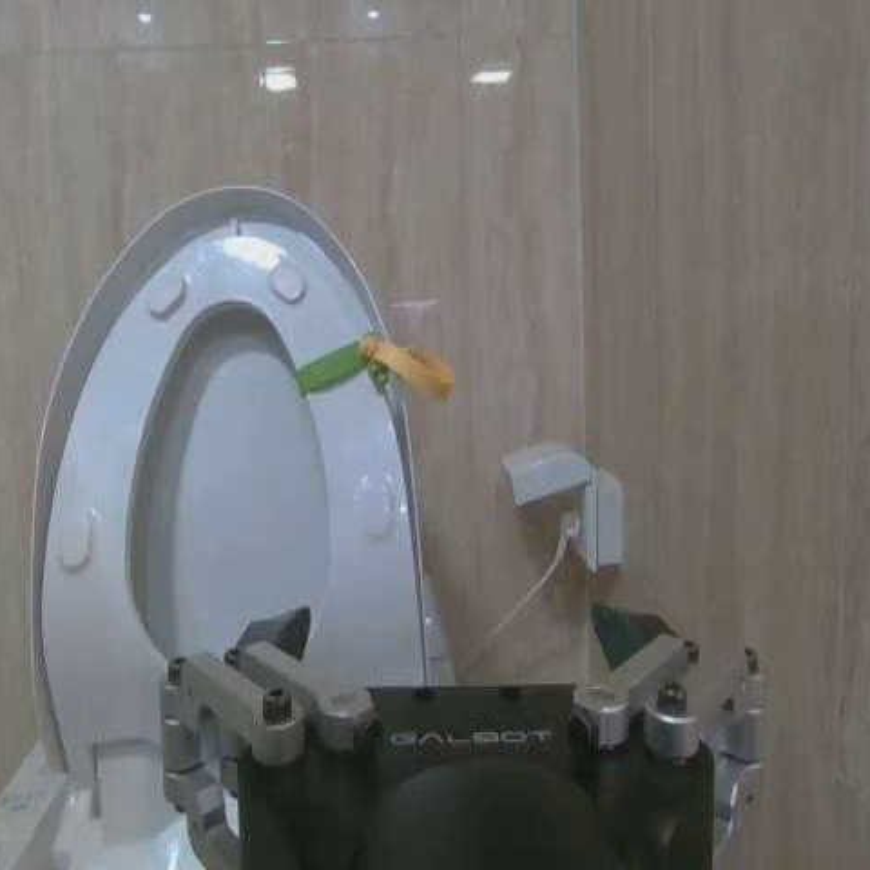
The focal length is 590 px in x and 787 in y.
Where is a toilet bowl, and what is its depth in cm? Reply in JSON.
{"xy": [214, 499], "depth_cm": 64.4}
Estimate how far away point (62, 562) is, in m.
0.565
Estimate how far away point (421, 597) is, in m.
0.575
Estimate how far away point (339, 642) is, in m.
0.580
